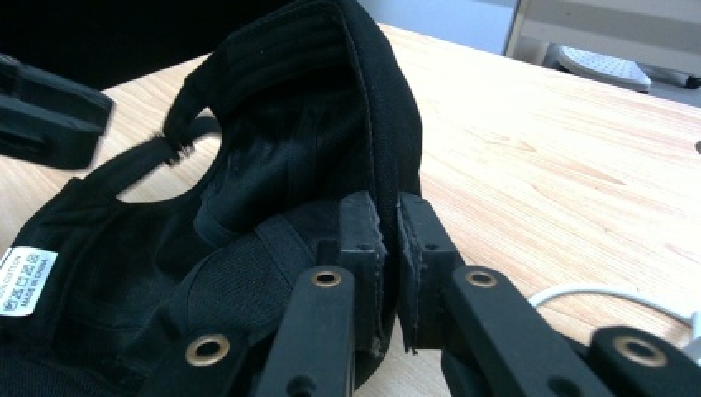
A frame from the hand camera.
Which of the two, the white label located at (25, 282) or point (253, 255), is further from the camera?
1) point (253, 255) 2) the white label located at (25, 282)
2
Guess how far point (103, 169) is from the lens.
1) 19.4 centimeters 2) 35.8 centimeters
1
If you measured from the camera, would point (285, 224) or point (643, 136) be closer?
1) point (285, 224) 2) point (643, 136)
1
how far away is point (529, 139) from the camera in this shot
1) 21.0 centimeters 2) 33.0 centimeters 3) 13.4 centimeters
2
